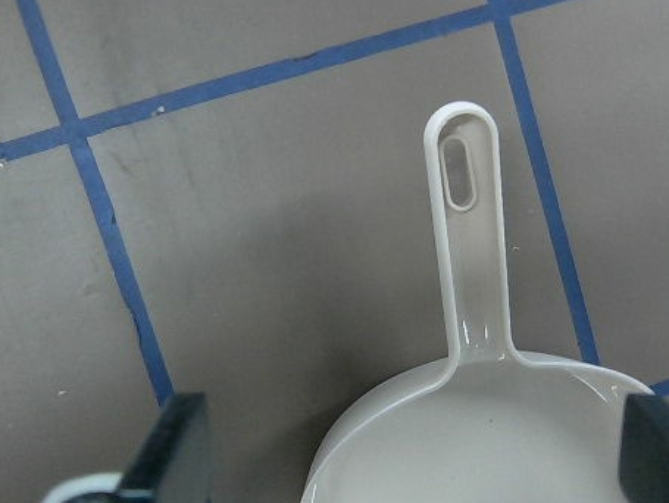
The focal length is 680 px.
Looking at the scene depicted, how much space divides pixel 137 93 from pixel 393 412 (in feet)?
0.723

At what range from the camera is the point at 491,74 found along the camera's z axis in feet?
1.272

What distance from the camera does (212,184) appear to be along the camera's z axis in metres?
0.377

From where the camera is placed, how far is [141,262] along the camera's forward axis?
1.233ft

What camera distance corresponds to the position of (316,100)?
0.381m

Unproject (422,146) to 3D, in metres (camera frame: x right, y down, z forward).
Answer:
(0.050, -0.060, 0.385)

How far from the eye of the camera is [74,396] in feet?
1.230

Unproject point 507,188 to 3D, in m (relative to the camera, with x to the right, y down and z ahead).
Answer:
(0.100, -0.036, 0.391)

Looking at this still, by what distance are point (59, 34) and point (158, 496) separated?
329 mm

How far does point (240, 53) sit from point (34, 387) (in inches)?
8.39

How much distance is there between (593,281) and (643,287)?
0.101 ft

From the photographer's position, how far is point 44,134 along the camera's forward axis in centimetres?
37.1

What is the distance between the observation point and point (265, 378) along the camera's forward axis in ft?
1.252

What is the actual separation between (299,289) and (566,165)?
171 mm

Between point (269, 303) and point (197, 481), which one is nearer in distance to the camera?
point (197, 481)

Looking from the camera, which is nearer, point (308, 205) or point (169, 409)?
point (169, 409)

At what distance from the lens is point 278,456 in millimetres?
383

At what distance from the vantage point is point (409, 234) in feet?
1.267

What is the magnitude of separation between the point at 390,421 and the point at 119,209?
18.5 cm

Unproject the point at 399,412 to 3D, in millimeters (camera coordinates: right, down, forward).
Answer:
(34, 85, 360)
